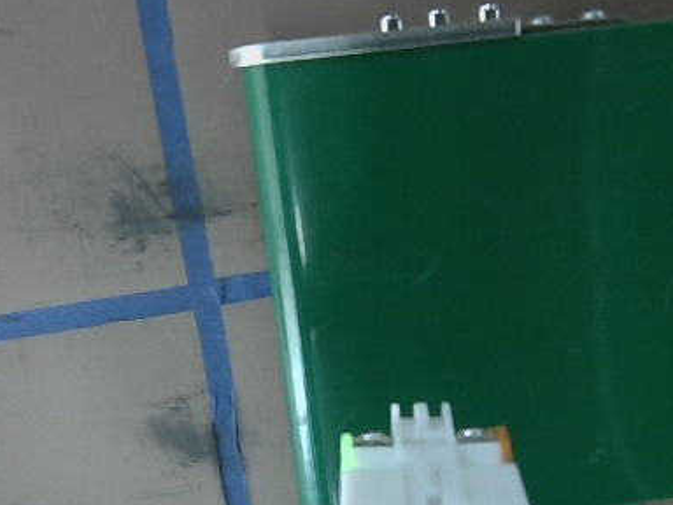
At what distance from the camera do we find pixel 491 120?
23.9 centimetres

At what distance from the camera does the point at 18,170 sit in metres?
0.301

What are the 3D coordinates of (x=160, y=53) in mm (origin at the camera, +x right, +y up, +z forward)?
(-63, 71, 297)

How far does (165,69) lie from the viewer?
0.979 ft

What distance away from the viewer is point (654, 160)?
244mm

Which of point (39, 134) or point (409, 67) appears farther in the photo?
point (39, 134)

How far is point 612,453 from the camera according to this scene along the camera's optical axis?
0.826ft

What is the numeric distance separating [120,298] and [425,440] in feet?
0.634

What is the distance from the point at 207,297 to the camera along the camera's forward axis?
1.020ft

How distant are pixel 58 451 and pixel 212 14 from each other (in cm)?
17.6

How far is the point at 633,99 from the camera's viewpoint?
0.790ft

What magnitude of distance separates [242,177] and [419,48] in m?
0.097

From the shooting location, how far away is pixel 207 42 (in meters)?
0.298

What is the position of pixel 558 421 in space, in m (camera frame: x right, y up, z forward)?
(0.070, -0.053, 0.250)

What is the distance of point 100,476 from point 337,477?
0.389 ft

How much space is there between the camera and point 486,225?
0.797 feet

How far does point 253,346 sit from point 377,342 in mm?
83

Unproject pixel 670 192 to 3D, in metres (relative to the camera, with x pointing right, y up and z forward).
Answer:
(0.102, 0.018, 0.245)

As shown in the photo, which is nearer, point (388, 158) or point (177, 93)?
point (388, 158)

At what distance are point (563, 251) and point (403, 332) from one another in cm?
5.4

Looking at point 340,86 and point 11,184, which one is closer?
point 340,86
